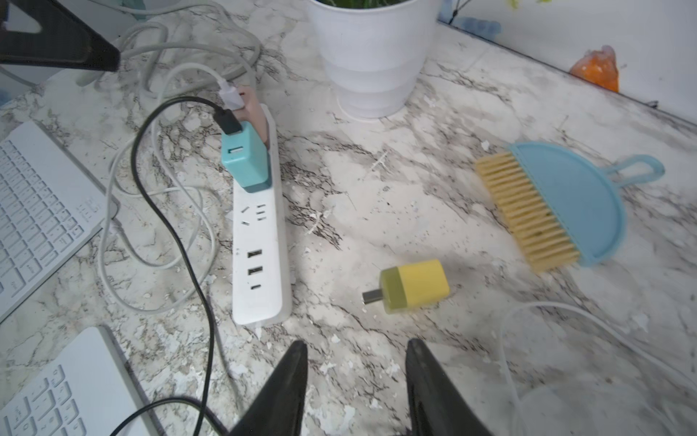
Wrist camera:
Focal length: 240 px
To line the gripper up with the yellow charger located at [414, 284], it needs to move 0.044 m to the right.
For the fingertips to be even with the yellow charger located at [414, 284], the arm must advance 0.071 m.
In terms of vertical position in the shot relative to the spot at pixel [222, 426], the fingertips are further up.
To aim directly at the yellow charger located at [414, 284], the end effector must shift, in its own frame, down.
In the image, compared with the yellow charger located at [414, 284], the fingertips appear lower.
